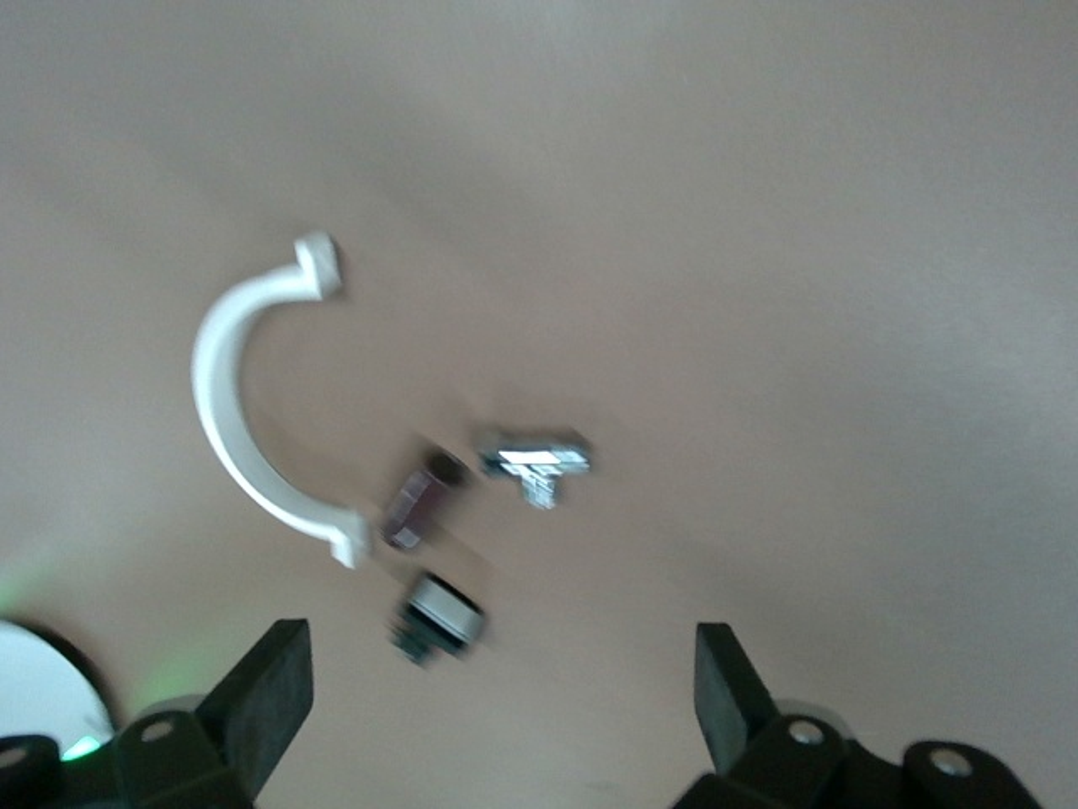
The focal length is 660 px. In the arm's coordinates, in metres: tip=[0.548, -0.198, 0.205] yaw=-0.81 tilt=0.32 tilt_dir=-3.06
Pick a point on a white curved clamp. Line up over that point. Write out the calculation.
White curved clamp: at (219, 401)
Spot straight below the gripper: (604, 398)
Error right in the picture ≈ -0.237 m
Error up in the picture ≈ -0.011 m
Picture right, in the arm's axes = (cos(yaw), sin(yaw)) = (cos(-0.81), sin(-0.81)) = (0.689, -0.724)
Picture up, in the arm's axes = (-sin(yaw), cos(yaw)) = (0.724, 0.689)
Move = error right × picture right + error up × picture up = -0.237 × (0.689, -0.724) + (-0.011) × (0.724, 0.689) = (-0.171, 0.164) m
Goal = tip + move = (0.548, -0.198) + (-0.171, 0.164) = (0.377, -0.034) m
Distance to move = √((-0.171)² + 0.164²) = 0.237 m
Lined up before the move (within 0.02 m)? 0.237 ≥ 0.02, so no
